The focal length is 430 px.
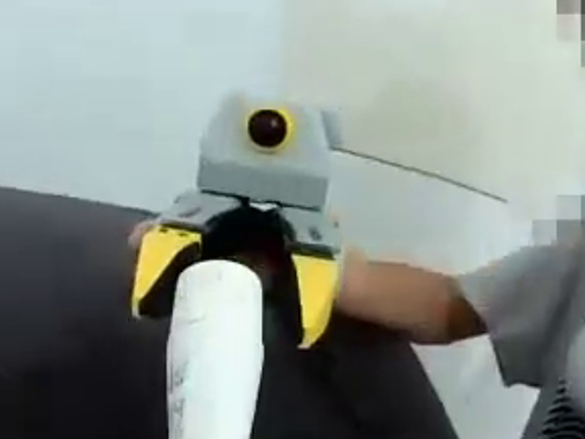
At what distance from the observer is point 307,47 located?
1.897 ft

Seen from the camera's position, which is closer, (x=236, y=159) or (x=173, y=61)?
(x=236, y=159)

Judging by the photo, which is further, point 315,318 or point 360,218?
point 360,218

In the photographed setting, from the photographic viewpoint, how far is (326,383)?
282mm

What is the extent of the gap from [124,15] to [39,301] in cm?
45.2

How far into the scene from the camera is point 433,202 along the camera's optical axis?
2.109ft

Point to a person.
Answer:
[525, 318]

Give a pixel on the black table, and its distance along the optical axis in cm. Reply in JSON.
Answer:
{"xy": [1, 336], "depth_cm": 22.2}

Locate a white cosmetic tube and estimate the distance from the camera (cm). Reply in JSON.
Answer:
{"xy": [216, 395], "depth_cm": 11.0}

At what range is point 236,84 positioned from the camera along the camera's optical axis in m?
0.585

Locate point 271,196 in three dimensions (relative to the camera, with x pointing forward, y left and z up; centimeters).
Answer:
(24.6, 1.2, 1.3)

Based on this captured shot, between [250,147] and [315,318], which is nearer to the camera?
[315,318]

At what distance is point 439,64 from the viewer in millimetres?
598

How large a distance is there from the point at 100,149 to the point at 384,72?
433 mm

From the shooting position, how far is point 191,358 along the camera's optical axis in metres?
0.118

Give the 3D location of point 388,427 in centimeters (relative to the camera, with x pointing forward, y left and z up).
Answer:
(24.5, -6.7, -12.7)

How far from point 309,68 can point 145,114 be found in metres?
0.244

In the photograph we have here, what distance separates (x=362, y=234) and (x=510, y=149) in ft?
0.969

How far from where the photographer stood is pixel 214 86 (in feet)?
1.914

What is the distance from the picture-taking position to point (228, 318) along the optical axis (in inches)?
4.97
